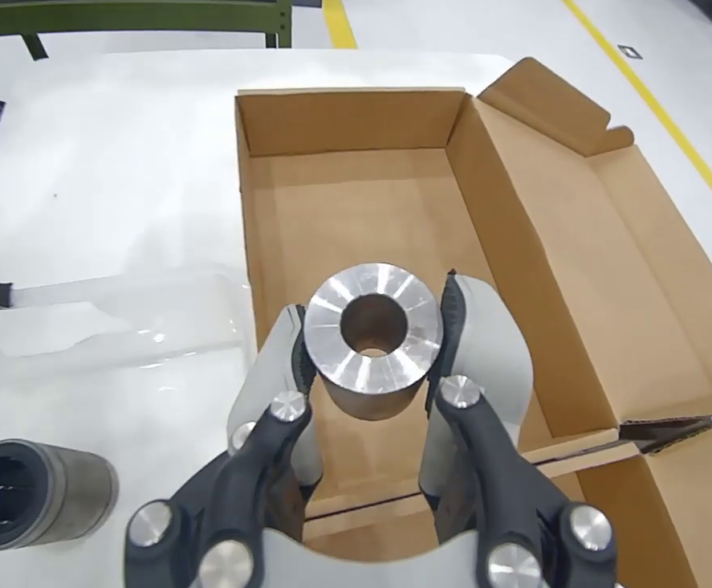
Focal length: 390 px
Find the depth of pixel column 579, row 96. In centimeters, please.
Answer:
38.5
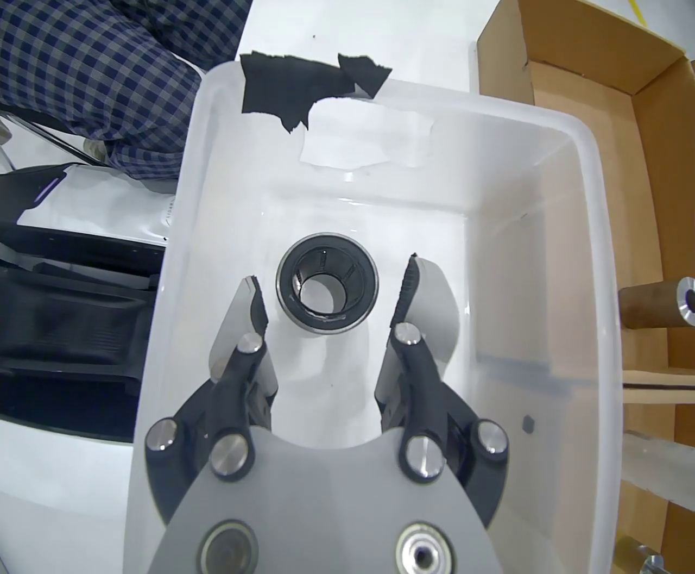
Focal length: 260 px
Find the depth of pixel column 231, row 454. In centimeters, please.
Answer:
5.6
